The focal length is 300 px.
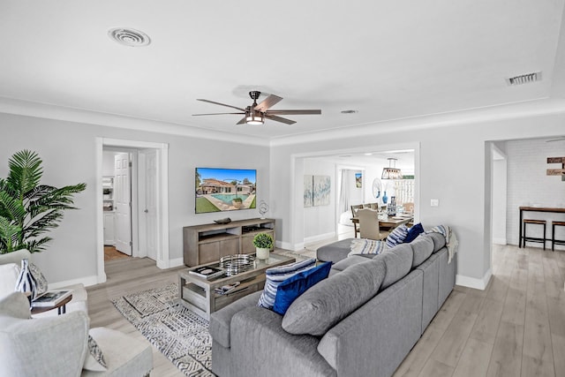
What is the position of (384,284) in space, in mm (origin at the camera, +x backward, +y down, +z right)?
(-2234, 723, 766)

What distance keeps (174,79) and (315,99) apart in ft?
5.21

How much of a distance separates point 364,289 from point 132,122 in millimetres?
4237

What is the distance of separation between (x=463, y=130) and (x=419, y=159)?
70 centimetres

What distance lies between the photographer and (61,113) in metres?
3.94

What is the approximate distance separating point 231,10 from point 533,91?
3389mm

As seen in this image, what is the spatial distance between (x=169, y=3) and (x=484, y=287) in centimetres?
483

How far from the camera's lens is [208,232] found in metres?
5.59

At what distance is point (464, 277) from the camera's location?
424cm

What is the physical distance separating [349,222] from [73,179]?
8.05m

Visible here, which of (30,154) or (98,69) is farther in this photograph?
(30,154)

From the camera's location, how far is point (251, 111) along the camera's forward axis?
3.04 metres

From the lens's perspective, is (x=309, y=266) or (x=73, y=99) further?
(x=73, y=99)

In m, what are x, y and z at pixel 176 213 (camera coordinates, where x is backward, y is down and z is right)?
(-5.20, 0.43, -1.86)

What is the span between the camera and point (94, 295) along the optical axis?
388 centimetres

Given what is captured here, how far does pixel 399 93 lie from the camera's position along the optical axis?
3.32 metres

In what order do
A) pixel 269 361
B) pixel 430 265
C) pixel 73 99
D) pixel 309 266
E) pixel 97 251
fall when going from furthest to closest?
pixel 97 251 → pixel 73 99 → pixel 430 265 → pixel 309 266 → pixel 269 361

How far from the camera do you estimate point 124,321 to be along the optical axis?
3.15 meters

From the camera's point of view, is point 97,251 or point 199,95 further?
point 97,251

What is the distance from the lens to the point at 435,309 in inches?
127

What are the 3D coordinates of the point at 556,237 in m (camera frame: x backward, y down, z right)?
(-6.43, 1.05, 5.93)

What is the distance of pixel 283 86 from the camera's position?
3068 mm

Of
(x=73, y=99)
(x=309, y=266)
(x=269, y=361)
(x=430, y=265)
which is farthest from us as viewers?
(x=73, y=99)
